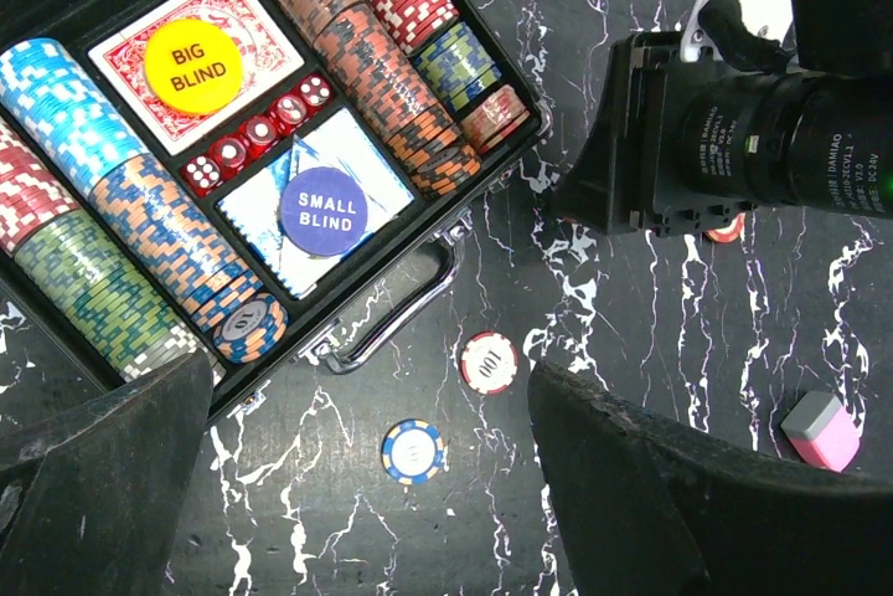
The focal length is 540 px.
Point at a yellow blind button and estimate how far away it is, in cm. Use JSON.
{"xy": [195, 68], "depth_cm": 27.2}
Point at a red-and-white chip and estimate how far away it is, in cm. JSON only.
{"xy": [490, 356], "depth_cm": 34.9}
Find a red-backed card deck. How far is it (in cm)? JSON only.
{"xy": [173, 121], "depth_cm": 27.6}
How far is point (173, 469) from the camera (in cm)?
12.4
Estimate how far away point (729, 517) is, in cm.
6.5
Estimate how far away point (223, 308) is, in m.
0.264
